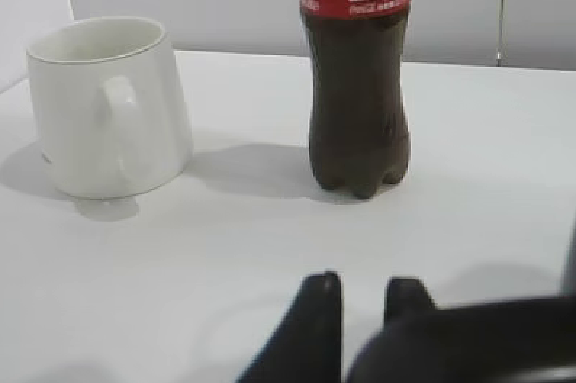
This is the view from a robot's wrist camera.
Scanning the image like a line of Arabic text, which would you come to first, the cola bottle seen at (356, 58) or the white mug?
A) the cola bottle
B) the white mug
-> A
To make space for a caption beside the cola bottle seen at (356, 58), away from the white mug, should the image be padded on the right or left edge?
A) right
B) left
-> A
